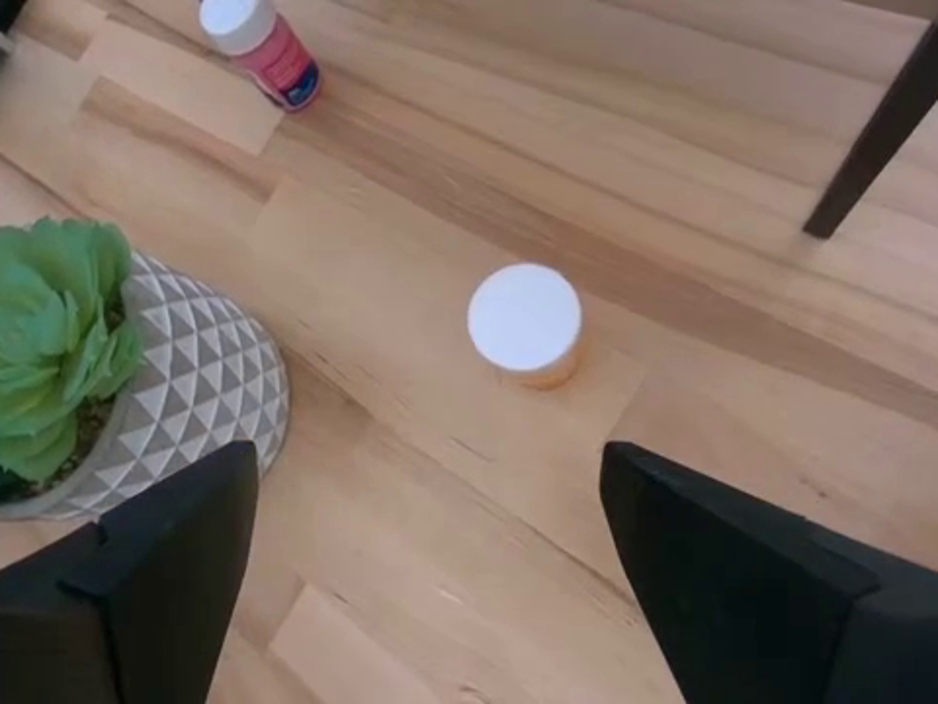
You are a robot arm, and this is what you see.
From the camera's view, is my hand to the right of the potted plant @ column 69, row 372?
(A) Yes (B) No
(A) Yes
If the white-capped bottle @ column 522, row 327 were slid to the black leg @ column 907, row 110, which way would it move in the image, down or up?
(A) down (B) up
(B) up
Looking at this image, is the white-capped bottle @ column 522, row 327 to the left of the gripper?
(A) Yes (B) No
(B) No
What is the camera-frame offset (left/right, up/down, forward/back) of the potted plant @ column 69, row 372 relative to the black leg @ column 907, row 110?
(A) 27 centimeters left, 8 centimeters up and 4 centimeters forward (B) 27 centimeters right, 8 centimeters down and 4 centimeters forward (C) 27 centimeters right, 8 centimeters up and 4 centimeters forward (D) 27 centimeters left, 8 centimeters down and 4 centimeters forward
(D) 27 centimeters left, 8 centimeters down and 4 centimeters forward
